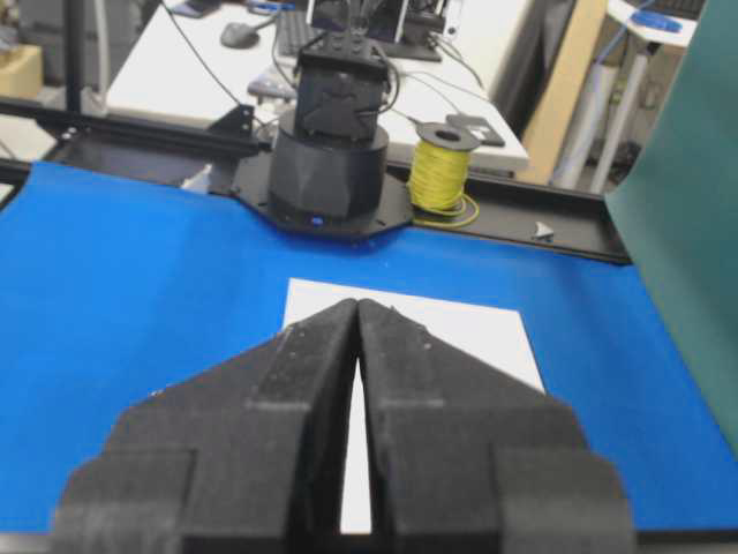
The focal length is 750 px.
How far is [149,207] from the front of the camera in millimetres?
782

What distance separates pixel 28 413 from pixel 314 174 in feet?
1.238

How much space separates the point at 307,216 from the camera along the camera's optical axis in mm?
786

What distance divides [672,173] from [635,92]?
2.247 metres

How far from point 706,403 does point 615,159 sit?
284.0cm

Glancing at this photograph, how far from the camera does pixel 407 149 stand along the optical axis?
4.147ft

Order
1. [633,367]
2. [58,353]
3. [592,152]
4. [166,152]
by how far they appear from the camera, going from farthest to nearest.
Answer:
[592,152] → [166,152] → [633,367] → [58,353]

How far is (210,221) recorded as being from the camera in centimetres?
77.8

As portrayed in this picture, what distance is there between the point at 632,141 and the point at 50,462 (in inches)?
125.34

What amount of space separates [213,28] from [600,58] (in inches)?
66.27

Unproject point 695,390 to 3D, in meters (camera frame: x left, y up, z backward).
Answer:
(-0.298, -0.092, -0.672)

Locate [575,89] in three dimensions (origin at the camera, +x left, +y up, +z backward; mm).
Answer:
(-806, 754, -2853)

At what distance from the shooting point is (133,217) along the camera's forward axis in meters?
0.757

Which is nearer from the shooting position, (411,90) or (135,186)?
(135,186)

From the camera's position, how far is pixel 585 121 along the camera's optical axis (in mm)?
2999

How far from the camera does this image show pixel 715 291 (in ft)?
2.283

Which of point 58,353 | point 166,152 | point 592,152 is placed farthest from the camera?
point 592,152

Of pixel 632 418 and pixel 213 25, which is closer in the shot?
pixel 632 418

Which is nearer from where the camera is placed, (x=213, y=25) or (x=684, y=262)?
(x=684, y=262)

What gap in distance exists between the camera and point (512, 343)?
68.1 cm

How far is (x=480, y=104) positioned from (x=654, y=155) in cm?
70.9

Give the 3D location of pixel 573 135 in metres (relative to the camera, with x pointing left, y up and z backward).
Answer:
(-0.852, 0.619, -3.051)

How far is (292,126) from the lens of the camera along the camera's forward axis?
2.599 ft
